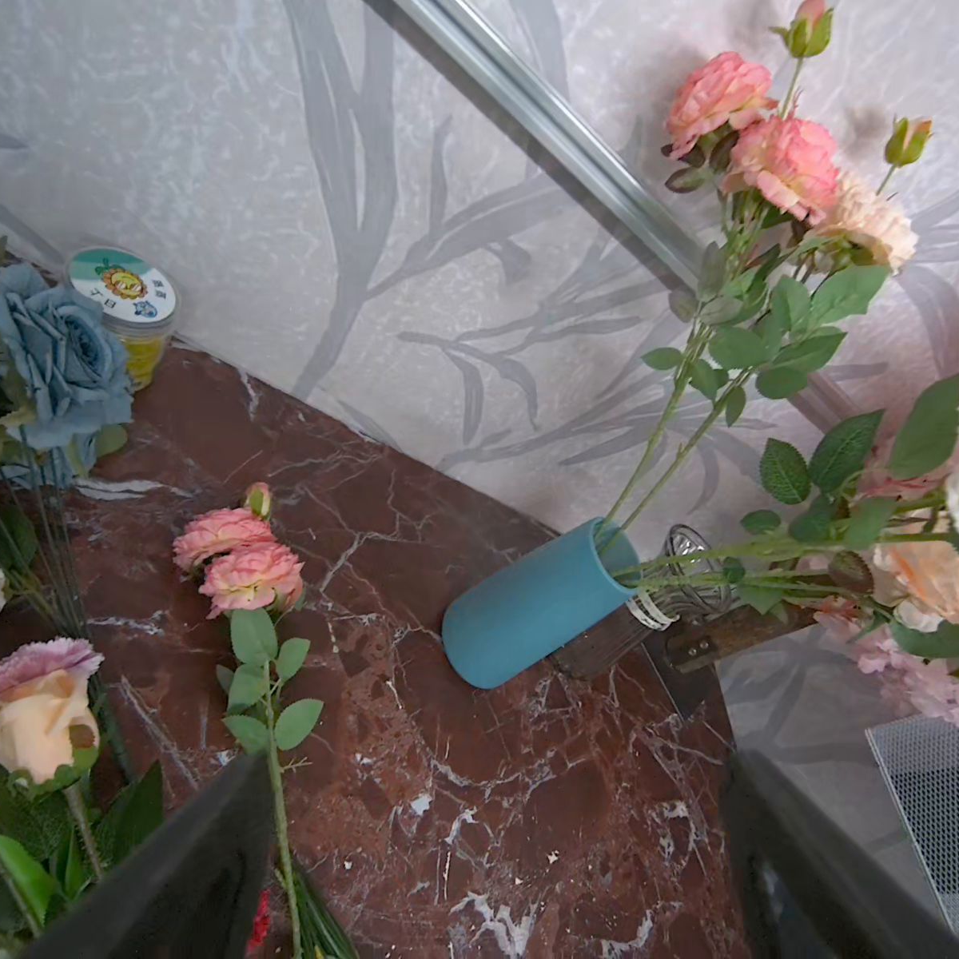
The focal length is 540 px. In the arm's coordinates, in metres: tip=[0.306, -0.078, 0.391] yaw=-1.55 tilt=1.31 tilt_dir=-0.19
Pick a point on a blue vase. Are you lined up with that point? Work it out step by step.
Blue vase: pixel (535, 603)
Going straight down, the gripper lands at: (86, 954)
Gap right in the picture ≈ 0.232 m
Gap up in the picture ≈ 0.236 m
Picture right, in the arm's axes = (cos(yaw), sin(yaw)) = (cos(-1.55), sin(-1.55)) = (0.021, -1.000)
Picture up, in the arm's axes = (-sin(yaw), cos(yaw)) = (1.000, 0.021)
Move = gap right × picture right + gap up × picture up = 0.232 × (0.021, -1.000) + 0.236 × (1.000, 0.021) = (0.241, -0.227) m
Target = tip + move = (0.306, -0.078) + (0.241, -0.227) = (0.547, -0.305) m
Length of the move = √(0.241² + (-0.227)²) = 0.331 m
Lined up (within 0.02 m)? 0.331 ≥ 0.02, so no
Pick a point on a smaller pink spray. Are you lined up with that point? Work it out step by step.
Smaller pink spray: pixel (788, 160)
Going straight down, the gripper lands at: (86, 954)
Gap right in the picture ≈ 0.159 m
Gap up in the picture ≈ 0.356 m
Picture right, in the arm's axes = (cos(yaw), sin(yaw)) = (cos(-1.55), sin(-1.55)) = (0.021, -1.000)
Picture up, in the arm's axes = (-sin(yaw), cos(yaw)) = (1.000, 0.021)
Move = gap right × picture right + gap up × picture up = 0.159 × (0.021, -1.000) + 0.356 × (1.000, 0.021) = (0.359, -0.152) m
Target = tip + move = (0.306, -0.078) + (0.359, -0.152) = (0.665, -0.230) m
Length of the move = √(0.359² + (-0.152)²) = 0.390 m
Lined up (within 0.02 m)? 0.390 ≥ 0.02, so no
